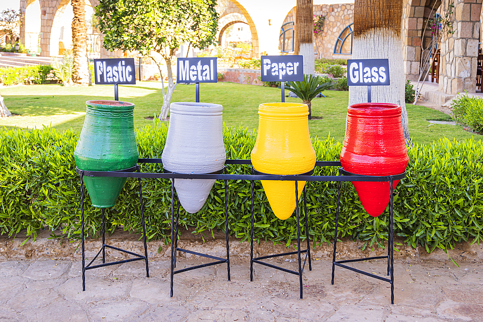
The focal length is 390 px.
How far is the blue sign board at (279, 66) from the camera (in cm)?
234.0
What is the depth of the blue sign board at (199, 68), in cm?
236.9
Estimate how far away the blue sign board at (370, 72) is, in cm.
231.6
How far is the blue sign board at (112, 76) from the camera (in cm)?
253.5
